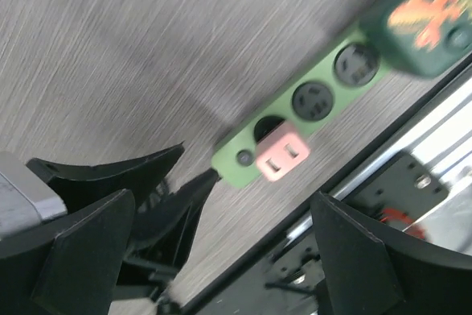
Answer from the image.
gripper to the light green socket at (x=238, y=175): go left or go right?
Pretty sure it's right.
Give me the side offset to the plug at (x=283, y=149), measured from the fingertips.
4.6 cm to the right, approximately.
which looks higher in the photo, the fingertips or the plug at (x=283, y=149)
The plug at (x=283, y=149) is higher in the photo.
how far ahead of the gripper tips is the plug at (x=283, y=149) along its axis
8.0 cm in the pointing direction.
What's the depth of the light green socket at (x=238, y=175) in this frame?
Close to 30.7 cm.
